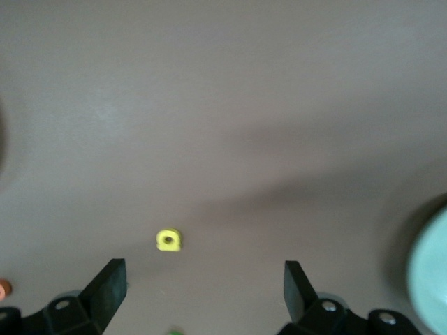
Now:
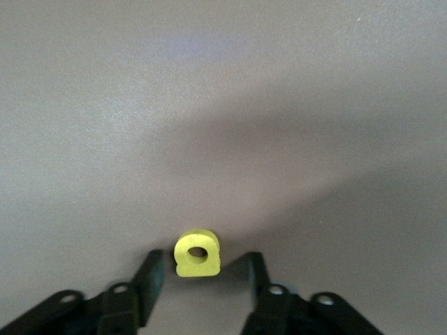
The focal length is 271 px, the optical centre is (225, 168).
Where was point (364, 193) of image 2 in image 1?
[248, 218]
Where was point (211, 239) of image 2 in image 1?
[174, 234]
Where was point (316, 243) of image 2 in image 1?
[224, 239]
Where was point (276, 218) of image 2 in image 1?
[206, 226]
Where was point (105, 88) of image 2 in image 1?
[130, 161]
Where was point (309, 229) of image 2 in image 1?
[221, 233]
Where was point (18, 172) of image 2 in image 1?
[86, 195]
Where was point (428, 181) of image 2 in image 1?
[278, 215]
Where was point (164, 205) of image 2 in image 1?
[153, 216]
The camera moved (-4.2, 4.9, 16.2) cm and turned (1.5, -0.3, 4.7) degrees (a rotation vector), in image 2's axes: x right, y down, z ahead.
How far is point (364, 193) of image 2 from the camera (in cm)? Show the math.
Match in image 1: (248, 218)
Lens distortion: small
Without the rotation = (248, 218) rotated by (-1.5, 0.3, -4.7) degrees = (254, 223)
Parallax in x = 254 − 364 = -110 px
Pixels from centre = 254 − 225 = 29 px
Depth = (focal length × move right − pixels from centre × move ahead) ÷ parallax = (271 × (-4.2) − 29 × 16.2) ÷ (-110) = (-1138.2 − 469.8) ÷ (-110) = -1608 ÷ (-110) = 14.6 cm
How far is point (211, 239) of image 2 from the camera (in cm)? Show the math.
Match in image 1: (174, 234)
Lens distortion: small
Without the rotation = (174, 234) rotated by (-1.5, 0.3, -4.7) degrees = (181, 245)
Parallax in x = 181 − 211 = -30 px
Pixels from centre = 181 − 225 = -44 px
Depth = (focal length × move right − pixels from centre × move ahead) ÷ parallax = (271 × (-4.2) − (-44) × 16.2) ÷ (-30) = (-1138.2 − (-712.8)) ÷ (-30) = -425.4 ÷ (-30) = 14.2 cm
